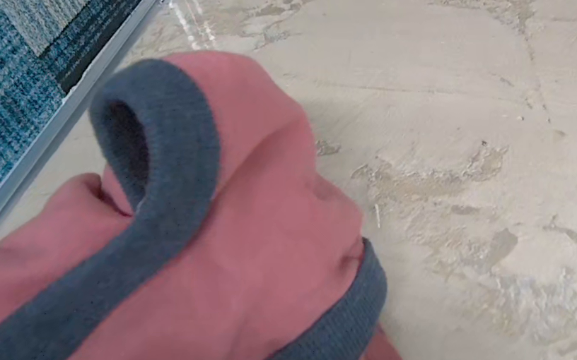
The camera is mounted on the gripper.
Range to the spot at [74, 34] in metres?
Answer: 0.419
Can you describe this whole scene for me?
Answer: A bunched-up piece of pinkish-red cloth with dark grey-blue trim fills much of the left and lower part of the view. Behind it is a pale, scuffed surface, and a blue and grey patterned area with a silvery edge shows in the top left corner.
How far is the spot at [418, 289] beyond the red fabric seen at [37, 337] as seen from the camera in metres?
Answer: 0.062
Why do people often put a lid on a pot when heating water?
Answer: A lid keeps heat in, so the water boils sooner.
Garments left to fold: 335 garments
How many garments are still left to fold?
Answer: 335 garments
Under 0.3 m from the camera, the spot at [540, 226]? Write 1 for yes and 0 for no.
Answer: 1
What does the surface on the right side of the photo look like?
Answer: It is a pale beige surface with rough, worn-looking patches.
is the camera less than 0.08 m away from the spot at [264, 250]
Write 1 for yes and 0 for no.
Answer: 0
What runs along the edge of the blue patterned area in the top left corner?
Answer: A silvery-grey strip
